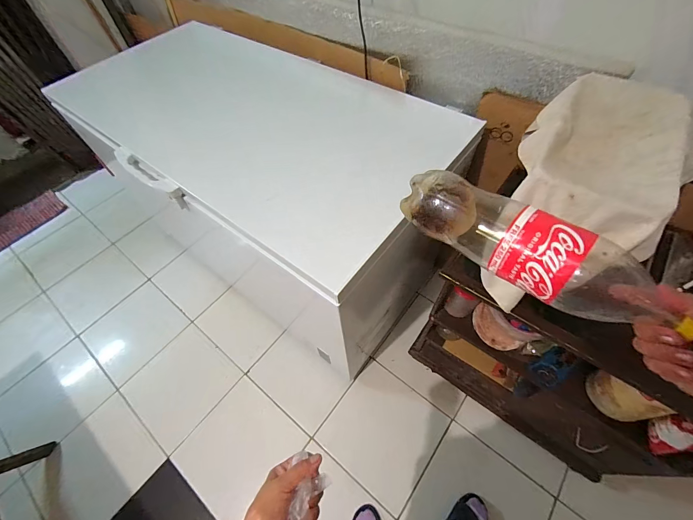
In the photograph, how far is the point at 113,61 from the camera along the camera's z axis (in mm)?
1173

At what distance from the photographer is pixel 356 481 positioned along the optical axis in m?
1.094

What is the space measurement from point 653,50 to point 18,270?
8.780 ft

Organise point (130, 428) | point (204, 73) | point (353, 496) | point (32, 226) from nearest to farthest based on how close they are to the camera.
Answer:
point (353, 496) → point (130, 428) → point (204, 73) → point (32, 226)

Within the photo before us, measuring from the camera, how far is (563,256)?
1.083 ft

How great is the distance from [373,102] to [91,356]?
159.5 cm

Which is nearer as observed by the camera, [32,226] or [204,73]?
[204,73]

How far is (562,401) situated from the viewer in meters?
0.885

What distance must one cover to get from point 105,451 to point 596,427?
1.644 metres

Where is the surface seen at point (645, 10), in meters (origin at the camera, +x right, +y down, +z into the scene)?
(0.618, -0.517, 0.634)

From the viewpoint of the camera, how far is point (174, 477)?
3.659ft

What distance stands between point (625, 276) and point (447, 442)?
104.7 cm

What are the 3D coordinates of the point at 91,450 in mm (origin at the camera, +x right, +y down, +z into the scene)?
(-951, 709, 1140)

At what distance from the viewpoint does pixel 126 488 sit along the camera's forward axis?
1.095m

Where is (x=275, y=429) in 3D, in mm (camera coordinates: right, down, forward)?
(-279, 672, 1214)

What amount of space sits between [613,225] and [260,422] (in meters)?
1.278

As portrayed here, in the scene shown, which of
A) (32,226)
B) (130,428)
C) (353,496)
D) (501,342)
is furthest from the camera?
(32,226)

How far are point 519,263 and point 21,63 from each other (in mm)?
2656

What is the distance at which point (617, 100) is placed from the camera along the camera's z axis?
63.8 centimetres

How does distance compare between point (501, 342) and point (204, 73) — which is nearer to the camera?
point (501, 342)

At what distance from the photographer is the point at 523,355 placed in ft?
2.936

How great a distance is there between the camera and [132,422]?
1.201 m

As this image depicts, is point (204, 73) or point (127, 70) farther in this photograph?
point (204, 73)
